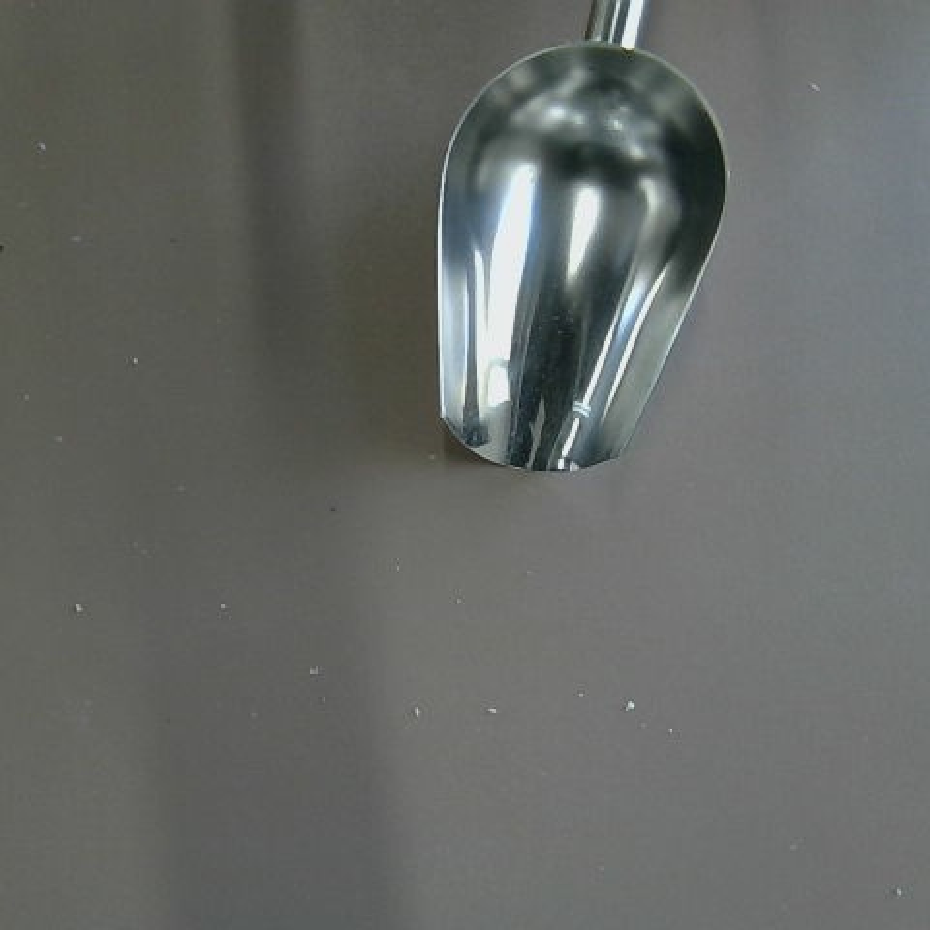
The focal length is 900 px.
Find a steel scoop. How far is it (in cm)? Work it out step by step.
Position in the image: (584, 163)
Opposite edges: (441, 228), (714, 241)
Apparent size = √((714 − 441)² + (241 − 228)²) = 273 px
Actual size ≈ 9.3 cm
Distance from the camera = focal length × actual size ÷ apparent size = 900 × 9.3 ÷ 273 = 30.7 cm
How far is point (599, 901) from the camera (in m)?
0.339
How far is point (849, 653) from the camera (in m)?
0.336
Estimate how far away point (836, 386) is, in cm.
33.8
